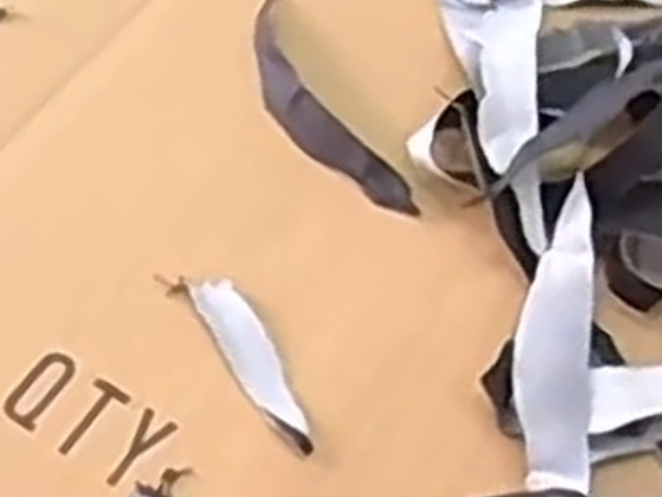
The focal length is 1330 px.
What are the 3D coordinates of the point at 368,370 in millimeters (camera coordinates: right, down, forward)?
(9, 29, 319)

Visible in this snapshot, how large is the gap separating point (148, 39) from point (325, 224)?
8.2 cm

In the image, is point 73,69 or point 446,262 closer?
point 446,262

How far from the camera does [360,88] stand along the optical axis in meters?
0.36

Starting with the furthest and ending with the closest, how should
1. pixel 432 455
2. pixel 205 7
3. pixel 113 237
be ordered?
1. pixel 205 7
2. pixel 113 237
3. pixel 432 455

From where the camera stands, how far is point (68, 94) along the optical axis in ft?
1.21

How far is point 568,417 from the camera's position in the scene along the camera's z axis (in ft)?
1.00

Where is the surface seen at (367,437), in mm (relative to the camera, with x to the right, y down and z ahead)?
(8, 43, 310)

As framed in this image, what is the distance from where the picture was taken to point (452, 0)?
0.38 meters

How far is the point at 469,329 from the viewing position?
0.32 m

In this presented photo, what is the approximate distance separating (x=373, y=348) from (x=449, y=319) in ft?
0.06

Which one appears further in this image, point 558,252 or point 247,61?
point 247,61

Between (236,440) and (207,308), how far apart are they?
0.04 metres

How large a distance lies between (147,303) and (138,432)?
0.03 m

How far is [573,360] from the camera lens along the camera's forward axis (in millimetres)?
312

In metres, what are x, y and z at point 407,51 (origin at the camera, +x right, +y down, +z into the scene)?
(0.022, -0.055, 0.371)

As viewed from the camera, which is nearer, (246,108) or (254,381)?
(254,381)

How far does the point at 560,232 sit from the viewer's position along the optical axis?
0.33 meters

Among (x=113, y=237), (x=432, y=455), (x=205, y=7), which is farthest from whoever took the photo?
(x=205, y=7)

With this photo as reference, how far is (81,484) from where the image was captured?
303 mm

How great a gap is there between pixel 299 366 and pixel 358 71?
0.304 feet

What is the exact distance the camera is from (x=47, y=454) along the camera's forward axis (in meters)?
0.31

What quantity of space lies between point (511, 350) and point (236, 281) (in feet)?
0.23
